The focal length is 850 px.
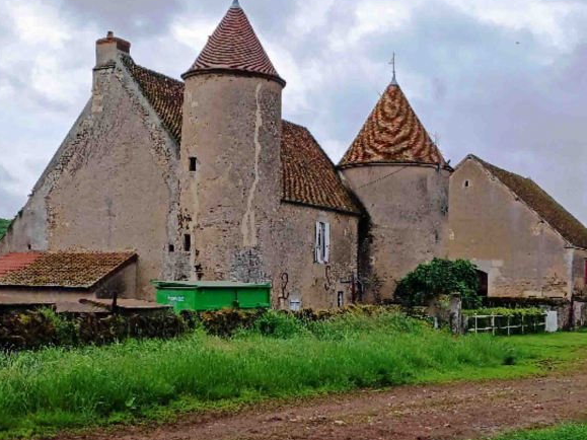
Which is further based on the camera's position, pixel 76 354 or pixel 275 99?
pixel 275 99

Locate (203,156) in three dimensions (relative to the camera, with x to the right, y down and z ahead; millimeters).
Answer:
(-2706, -1900, 25466)

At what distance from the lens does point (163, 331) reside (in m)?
16.6

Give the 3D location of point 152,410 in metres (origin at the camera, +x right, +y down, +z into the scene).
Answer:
(-1.92, 2.59, 11.65)

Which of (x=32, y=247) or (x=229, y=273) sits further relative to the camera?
(x=32, y=247)

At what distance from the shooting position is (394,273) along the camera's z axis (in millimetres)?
32227

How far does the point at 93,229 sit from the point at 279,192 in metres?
6.45

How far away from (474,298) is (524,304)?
4.14 metres

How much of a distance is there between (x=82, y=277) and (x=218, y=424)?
595 inches

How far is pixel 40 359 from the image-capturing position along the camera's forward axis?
41.3 ft

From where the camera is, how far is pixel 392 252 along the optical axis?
32157 millimetres

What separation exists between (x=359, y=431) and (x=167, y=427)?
2508 mm

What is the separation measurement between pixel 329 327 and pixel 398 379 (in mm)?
4256

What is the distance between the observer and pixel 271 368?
14.1 metres

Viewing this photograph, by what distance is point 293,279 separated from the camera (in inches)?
1084

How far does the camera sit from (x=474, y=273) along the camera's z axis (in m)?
32.9

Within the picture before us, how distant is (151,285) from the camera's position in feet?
87.4

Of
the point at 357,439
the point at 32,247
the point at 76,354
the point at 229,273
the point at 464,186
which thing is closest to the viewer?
the point at 357,439

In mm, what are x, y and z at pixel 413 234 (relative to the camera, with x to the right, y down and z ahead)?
(4462, 545, 32004)

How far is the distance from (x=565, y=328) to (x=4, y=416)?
28.0m

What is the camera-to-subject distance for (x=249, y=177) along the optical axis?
1006 inches

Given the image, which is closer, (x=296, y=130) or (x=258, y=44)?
(x=258, y=44)

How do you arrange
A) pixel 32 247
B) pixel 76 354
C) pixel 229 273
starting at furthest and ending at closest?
1. pixel 32 247
2. pixel 229 273
3. pixel 76 354
